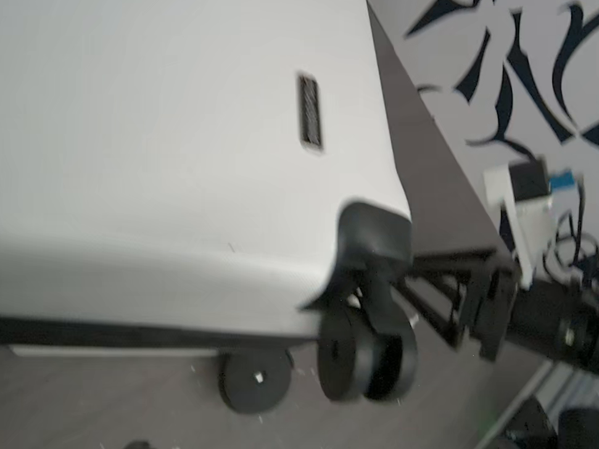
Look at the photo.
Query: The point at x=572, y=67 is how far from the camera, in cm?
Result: It's 61.0 centimetres away.
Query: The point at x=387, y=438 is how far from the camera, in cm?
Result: It's 43.4 centimetres away.
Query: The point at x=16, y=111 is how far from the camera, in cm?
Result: It's 17.4 centimetres away.
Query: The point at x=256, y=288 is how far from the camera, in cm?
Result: It's 22.1 centimetres away.
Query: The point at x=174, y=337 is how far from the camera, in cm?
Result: It's 25.6 centimetres away.
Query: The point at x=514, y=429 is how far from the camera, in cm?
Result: It's 50.8 centimetres away.
